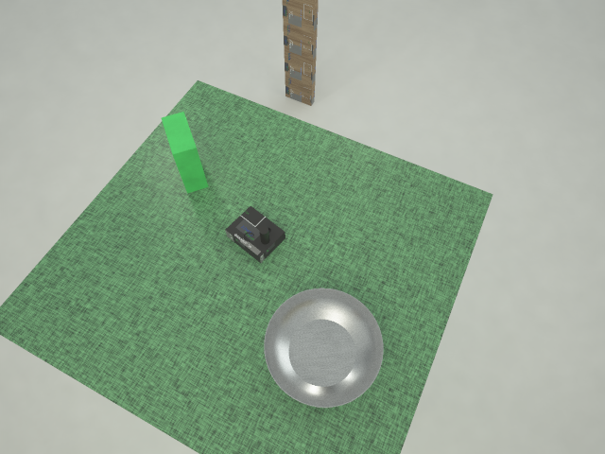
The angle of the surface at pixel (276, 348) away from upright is 50 deg.
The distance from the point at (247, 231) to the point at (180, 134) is 251 mm.
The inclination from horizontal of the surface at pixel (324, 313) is 30 deg.
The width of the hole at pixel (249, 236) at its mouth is 24 mm.
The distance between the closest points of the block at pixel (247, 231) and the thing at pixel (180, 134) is 128 mm.
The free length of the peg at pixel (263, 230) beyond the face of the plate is 46 mm.
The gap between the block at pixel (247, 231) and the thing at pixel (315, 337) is 122 mm.
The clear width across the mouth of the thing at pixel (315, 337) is 218 mm.
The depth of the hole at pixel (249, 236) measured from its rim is 7 mm.
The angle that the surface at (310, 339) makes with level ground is 0 deg.
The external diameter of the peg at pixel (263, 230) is 19 mm.
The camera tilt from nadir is 30 deg.
